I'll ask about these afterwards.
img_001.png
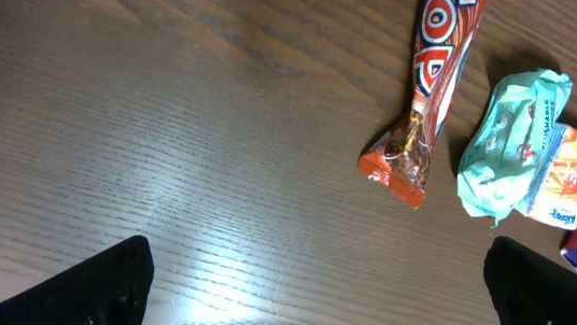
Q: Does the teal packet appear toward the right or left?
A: right
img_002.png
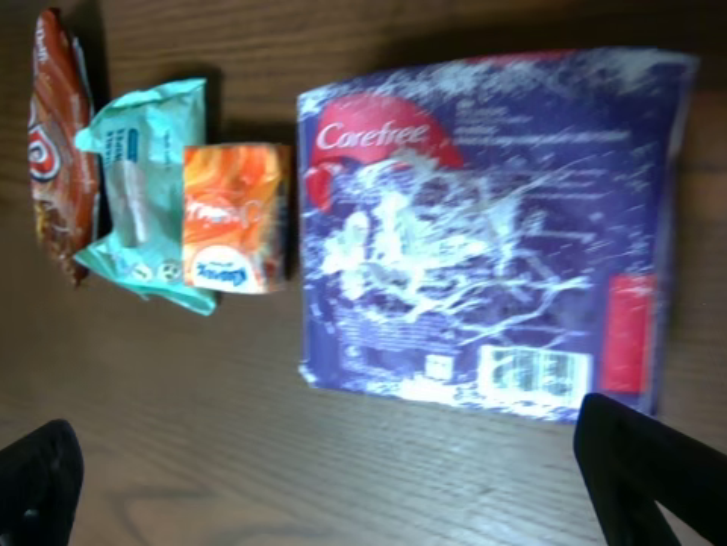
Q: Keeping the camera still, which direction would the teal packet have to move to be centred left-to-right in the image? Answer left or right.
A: right
